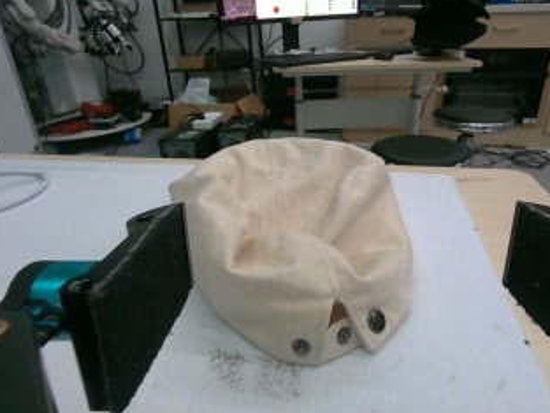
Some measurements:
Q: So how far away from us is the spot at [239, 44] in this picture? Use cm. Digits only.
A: 330.9
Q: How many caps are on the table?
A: Just one.
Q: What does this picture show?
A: It shows a cream cap on a white tabletop between two black gripper jaws, with a lab or workshop in the background.
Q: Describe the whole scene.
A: A cream fabric cap with metal snaps on its strap rests on a white-covered table, between the black jaws of a gripper. Behind it is a cluttered room with a desk, a monitor, dark round stools and black shelving. Some robotic equipment and cables can be seen at the upper left.
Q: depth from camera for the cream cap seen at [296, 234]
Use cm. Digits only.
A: 23.6
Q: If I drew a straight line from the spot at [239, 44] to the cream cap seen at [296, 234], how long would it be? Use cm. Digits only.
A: 339.3
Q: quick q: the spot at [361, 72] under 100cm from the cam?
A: Nope
